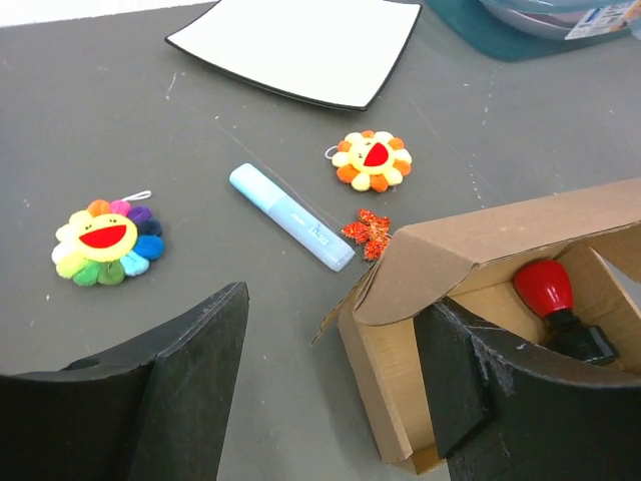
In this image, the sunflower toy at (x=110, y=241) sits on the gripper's left.
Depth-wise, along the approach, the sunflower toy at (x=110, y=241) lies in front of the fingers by 9.0 centimeters.
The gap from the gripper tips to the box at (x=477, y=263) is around 5.8 centimeters.
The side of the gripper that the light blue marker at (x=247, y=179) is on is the left.
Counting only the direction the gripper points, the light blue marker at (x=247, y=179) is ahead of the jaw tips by 15.6 centimeters.
